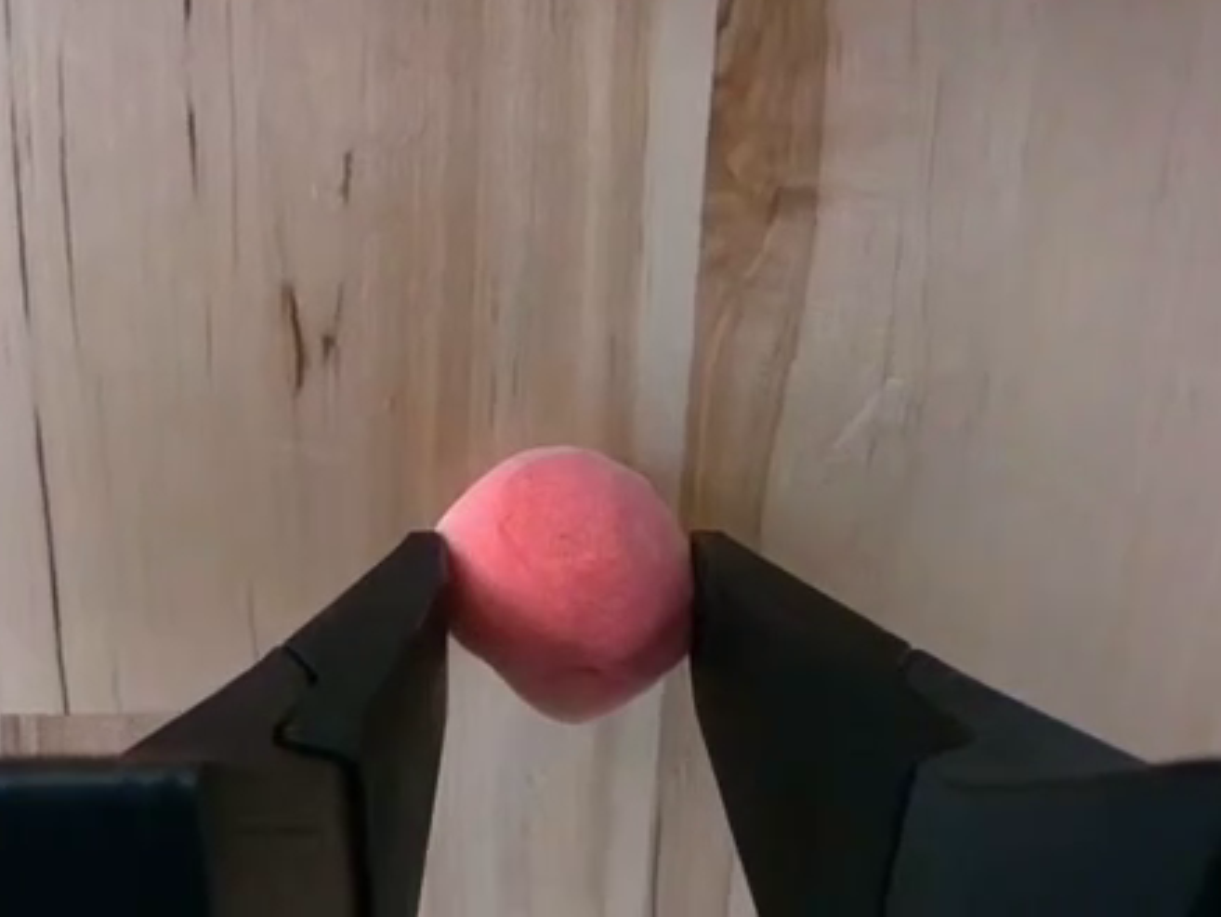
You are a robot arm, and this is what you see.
Operator: Planning a pinch grasp on the pink ball located at (570,556): how wide is it in inches?
Robot: 1.1 in
Operator: How far is the pink ball located at (570,556) from me, looking through this camera in inches?
Robot: 3.9 in
